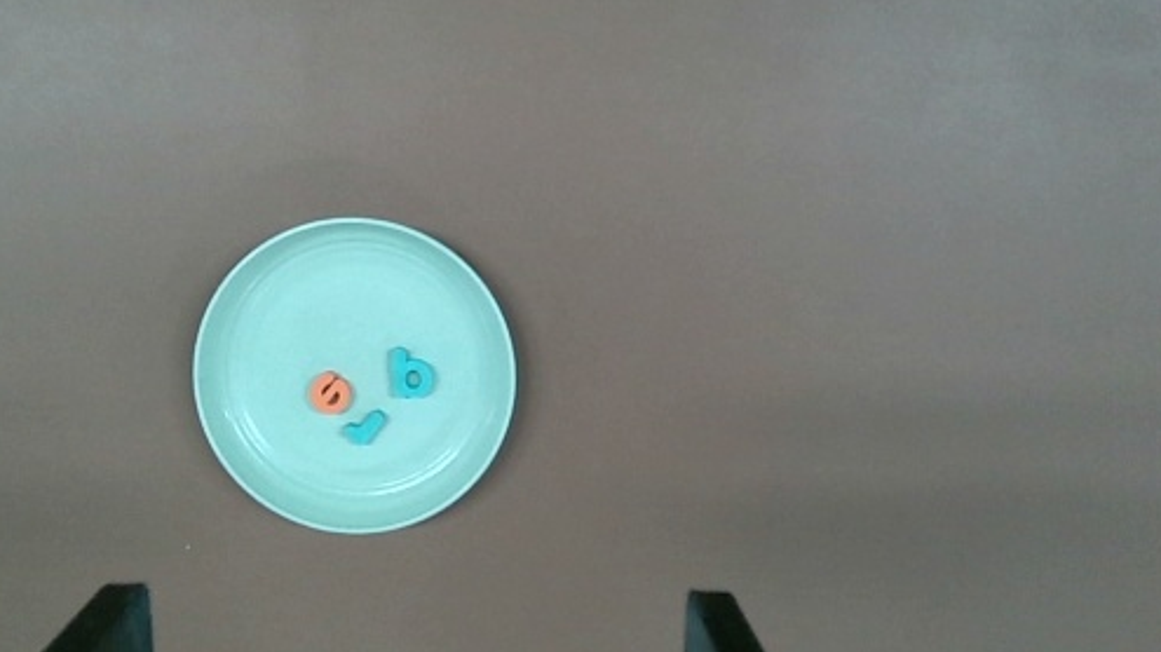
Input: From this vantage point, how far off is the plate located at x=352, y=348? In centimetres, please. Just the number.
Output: 58
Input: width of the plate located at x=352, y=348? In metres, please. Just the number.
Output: 0.20
